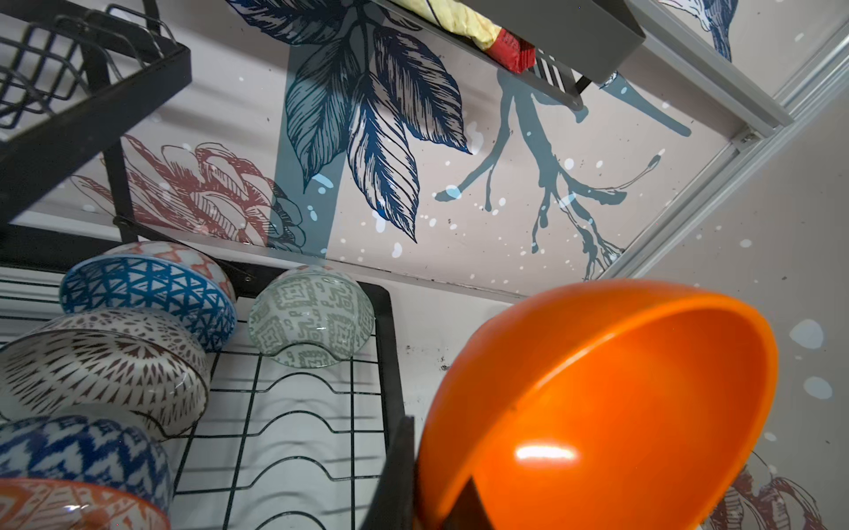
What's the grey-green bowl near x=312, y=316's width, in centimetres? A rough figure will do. Approx. 12 cm
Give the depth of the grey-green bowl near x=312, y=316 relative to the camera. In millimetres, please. Approx. 348 mm
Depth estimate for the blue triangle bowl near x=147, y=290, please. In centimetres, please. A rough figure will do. Approx. 23 cm
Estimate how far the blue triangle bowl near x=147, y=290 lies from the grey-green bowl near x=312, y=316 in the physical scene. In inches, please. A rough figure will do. Approx. 6 in
